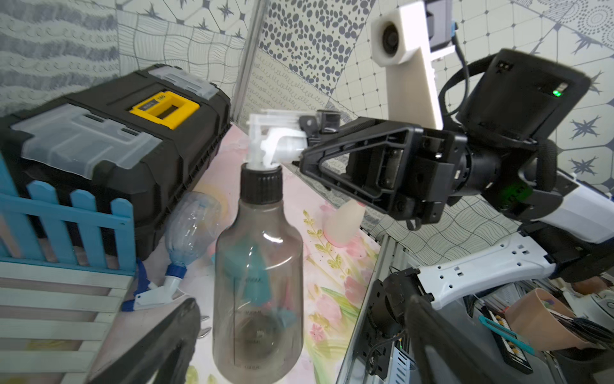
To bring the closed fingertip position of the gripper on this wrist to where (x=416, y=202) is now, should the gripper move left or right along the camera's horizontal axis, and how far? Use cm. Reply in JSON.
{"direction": "right", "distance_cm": 8.5}

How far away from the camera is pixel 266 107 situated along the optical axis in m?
0.829

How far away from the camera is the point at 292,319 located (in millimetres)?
168

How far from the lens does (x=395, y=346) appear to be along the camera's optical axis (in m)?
0.468

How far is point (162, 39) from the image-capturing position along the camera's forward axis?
534 mm

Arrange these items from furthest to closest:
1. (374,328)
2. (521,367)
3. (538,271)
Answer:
(521,367)
(374,328)
(538,271)

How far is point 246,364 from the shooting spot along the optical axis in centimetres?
15.7

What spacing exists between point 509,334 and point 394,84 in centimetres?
79.5

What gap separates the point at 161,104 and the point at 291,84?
0.446 m

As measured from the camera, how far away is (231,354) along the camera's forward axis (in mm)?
156

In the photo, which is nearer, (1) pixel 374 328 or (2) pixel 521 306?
(1) pixel 374 328

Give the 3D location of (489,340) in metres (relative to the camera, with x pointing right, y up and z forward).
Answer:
(0.509, -0.393, 0.587)

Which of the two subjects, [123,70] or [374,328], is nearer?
[374,328]

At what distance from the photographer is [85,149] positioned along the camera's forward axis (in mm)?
269

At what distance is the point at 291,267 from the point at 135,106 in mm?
405

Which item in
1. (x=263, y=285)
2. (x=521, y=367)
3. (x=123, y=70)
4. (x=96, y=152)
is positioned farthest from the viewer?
(x=521, y=367)

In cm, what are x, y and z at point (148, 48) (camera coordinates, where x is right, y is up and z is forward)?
(-37.2, 31.3, 51.8)

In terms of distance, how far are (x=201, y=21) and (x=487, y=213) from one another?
923 mm

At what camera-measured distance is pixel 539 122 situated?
16.8cm

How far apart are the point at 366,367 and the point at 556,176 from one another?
1.334ft

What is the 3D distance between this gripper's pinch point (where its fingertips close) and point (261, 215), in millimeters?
68

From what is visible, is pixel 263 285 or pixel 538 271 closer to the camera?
pixel 263 285

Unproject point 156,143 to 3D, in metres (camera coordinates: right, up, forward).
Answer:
(-0.227, 0.063, 0.333)

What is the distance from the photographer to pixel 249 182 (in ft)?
0.468

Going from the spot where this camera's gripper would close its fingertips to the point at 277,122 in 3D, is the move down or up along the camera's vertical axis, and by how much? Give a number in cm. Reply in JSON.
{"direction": "up", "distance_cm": 9.1}

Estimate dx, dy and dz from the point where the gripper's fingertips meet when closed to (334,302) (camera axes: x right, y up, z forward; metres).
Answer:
(0.069, -0.192, 0.387)

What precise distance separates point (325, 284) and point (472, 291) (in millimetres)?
279
